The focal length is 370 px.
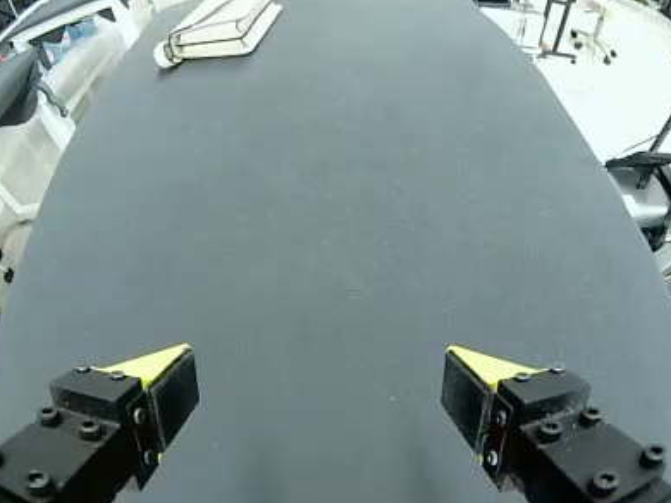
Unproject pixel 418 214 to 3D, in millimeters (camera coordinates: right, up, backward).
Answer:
(75, 33, -320)

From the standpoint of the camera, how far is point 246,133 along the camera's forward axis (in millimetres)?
384

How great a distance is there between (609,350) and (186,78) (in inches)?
23.99

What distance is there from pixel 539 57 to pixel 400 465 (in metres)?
2.428

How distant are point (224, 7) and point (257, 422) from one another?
595 mm

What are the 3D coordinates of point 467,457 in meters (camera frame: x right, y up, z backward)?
(0.093, -0.145, -0.215)

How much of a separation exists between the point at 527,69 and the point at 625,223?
0.939ft

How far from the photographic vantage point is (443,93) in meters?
0.413

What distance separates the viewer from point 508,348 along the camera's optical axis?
0.833 ft

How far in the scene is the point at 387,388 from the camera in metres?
0.245

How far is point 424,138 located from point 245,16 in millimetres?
346

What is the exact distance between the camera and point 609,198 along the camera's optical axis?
0.323 meters

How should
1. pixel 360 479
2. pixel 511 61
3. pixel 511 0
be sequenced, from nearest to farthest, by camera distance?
pixel 360 479, pixel 511 61, pixel 511 0

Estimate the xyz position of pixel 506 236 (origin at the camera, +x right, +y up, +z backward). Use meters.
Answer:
(0.155, 0.011, -0.305)

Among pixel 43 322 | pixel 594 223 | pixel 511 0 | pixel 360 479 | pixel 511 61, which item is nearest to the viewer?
pixel 360 479

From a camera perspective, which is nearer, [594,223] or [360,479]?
[360,479]

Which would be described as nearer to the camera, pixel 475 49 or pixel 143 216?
pixel 143 216

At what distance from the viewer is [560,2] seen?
1.476 m

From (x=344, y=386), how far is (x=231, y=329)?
0.097m

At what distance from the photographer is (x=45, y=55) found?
113.3 cm

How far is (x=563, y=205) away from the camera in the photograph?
320 millimetres

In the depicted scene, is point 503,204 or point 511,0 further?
point 511,0

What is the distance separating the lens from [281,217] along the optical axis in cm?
32.3
